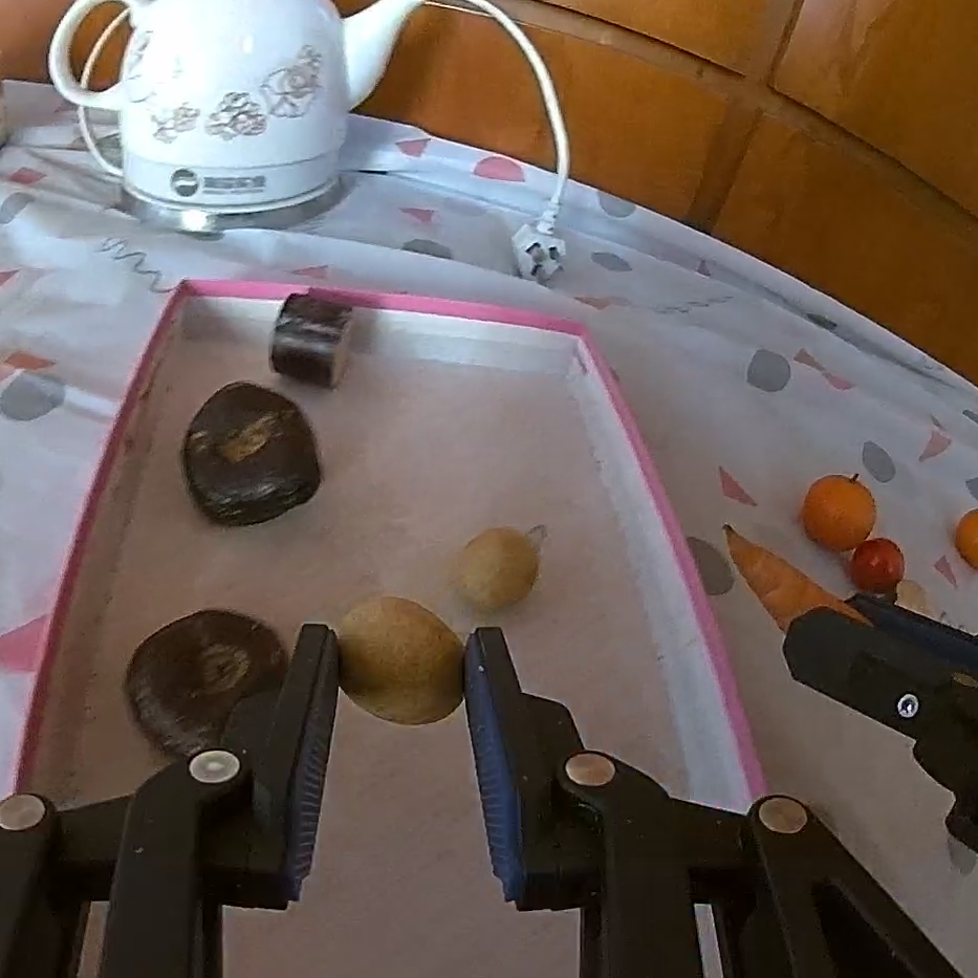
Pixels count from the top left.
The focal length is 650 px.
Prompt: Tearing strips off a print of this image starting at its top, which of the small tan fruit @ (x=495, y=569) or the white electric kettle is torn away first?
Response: The white electric kettle.

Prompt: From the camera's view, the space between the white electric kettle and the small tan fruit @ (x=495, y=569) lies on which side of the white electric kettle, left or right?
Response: Right.

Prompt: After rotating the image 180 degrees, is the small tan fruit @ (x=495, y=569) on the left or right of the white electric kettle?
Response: Left.

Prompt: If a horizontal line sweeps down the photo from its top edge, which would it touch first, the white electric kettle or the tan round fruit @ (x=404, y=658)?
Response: The white electric kettle.

